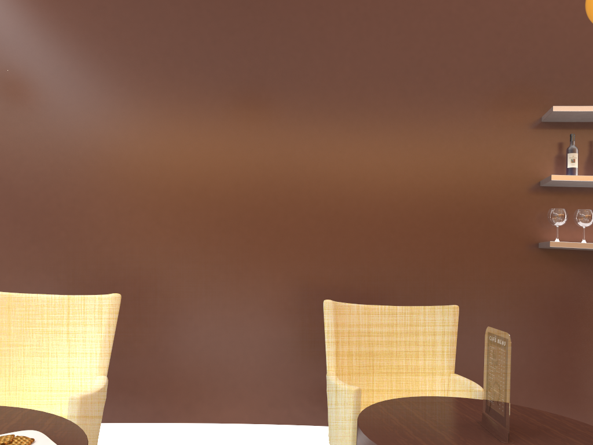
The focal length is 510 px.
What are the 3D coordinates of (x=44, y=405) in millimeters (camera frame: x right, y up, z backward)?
(-1109, -808, -2263)

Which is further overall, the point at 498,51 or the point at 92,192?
the point at 498,51

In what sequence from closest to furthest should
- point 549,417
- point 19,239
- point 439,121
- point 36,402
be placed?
point 549,417 < point 36,402 < point 19,239 < point 439,121

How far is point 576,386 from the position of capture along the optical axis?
3.36 meters

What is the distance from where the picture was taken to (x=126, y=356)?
3.32m

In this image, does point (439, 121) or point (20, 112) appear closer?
point (20, 112)

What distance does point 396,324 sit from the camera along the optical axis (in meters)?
2.77

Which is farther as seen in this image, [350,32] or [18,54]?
[350,32]

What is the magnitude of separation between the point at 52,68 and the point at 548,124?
332 cm

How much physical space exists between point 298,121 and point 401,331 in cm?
162

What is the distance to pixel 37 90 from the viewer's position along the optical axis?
329 centimetres

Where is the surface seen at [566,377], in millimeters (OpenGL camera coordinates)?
(1771, -1017, -3373)

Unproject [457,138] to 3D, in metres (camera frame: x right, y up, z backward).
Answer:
(1.13, 0.59, -3.58)

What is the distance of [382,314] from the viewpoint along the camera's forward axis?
2779 millimetres

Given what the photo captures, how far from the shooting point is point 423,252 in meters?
3.54

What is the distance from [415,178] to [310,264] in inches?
37.3

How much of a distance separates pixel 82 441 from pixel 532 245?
3.04m

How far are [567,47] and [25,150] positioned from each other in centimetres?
367

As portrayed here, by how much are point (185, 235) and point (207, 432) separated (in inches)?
52.7

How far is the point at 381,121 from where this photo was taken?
3606 millimetres

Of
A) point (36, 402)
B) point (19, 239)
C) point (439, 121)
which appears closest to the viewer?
point (36, 402)

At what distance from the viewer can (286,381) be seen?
11.3 feet

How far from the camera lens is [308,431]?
3.54 m
